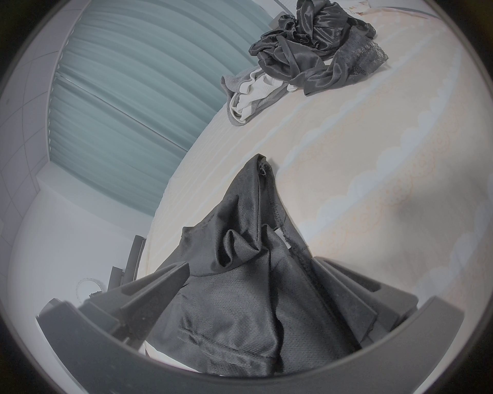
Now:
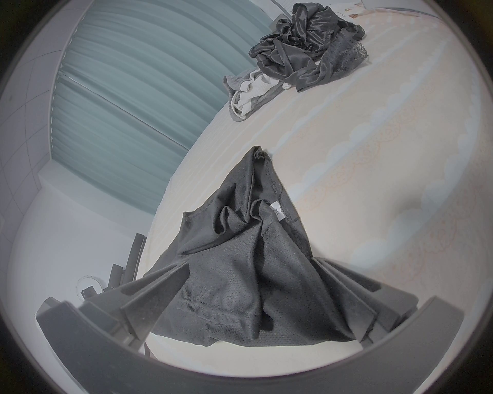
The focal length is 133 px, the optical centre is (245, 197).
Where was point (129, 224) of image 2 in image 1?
[128, 226]
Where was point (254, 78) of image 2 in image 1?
[255, 79]
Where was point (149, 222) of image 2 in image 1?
[148, 225]
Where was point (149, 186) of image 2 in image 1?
[148, 188]
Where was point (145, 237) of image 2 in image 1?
[144, 239]
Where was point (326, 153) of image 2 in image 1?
[348, 183]
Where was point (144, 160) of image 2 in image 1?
[142, 162]
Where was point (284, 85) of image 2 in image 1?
[289, 86]
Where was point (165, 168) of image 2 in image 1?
[164, 170]
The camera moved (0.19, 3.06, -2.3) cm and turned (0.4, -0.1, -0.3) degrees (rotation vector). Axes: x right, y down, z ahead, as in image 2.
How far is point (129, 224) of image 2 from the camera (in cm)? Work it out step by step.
Match in image 1: (128, 226)
Lens distortion: too large to triangulate
Estimated depth ≈ 182.4 cm
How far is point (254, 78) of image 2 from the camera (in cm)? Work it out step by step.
Match in image 1: (255, 79)
Lens distortion: too large to triangulate
Estimated depth ≈ 24.2 cm
